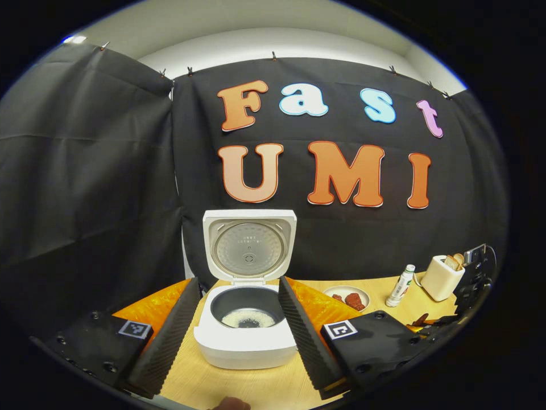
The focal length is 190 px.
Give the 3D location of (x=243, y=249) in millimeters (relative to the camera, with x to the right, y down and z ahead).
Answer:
(-77, 140, 481)

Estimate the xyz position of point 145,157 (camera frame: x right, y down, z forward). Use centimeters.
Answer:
(-58.5, -26.2, 67.3)

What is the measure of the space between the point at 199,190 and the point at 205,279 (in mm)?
664

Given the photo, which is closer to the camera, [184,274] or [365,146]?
[365,146]

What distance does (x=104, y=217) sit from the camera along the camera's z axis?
17.79 inches

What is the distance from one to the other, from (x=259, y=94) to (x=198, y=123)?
0.397 metres

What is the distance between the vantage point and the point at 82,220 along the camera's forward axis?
1.128 feet

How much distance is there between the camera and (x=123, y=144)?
527 millimetres

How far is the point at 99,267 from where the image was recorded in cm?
40.0

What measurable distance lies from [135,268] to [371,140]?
1219 millimetres

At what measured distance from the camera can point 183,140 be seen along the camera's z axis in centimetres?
90.1

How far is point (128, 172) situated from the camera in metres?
0.570

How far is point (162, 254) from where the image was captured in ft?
2.615

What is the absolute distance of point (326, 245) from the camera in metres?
0.790

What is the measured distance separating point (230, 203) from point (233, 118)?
0.508 meters

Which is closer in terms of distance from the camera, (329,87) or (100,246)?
(100,246)

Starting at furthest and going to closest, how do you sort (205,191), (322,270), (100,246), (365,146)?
(205,191) > (322,270) > (365,146) > (100,246)

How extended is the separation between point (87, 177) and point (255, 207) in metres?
0.744

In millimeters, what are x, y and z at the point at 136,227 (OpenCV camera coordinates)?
(-589, 114, 626)

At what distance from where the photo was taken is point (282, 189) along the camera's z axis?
0.819 meters

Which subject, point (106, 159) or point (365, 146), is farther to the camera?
point (365, 146)

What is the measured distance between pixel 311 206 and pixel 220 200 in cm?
47.8

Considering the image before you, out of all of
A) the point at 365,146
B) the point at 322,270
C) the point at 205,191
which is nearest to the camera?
the point at 365,146
